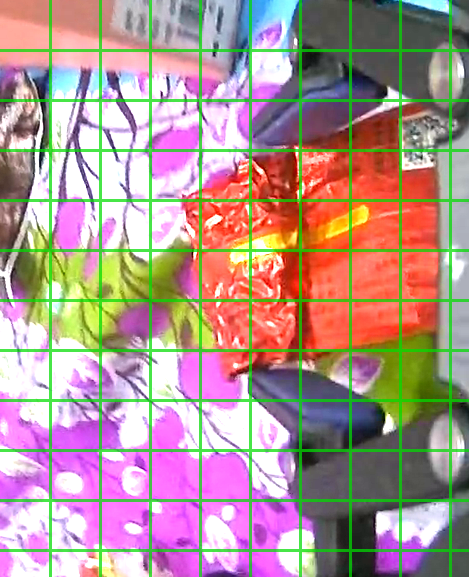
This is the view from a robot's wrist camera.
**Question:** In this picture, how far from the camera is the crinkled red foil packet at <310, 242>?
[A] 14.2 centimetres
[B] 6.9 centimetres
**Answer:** A

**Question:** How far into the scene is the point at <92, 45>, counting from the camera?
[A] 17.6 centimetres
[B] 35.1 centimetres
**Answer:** A

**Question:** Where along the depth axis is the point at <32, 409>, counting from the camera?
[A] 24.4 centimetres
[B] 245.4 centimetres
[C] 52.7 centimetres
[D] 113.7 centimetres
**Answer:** A

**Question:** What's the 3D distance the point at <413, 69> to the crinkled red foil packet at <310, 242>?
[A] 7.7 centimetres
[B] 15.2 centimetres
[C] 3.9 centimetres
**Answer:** A

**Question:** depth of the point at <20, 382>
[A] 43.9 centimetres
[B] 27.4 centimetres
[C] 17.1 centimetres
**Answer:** B

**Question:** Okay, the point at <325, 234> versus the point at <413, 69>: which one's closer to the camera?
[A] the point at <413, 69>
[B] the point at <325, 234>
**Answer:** A

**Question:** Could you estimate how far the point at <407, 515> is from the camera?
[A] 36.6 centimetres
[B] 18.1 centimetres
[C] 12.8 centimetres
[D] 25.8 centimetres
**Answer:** B

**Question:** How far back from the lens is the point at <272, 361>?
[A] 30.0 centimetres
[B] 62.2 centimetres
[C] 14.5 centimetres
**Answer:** C

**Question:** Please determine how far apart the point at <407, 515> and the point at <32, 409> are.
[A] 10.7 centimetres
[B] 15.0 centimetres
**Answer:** B

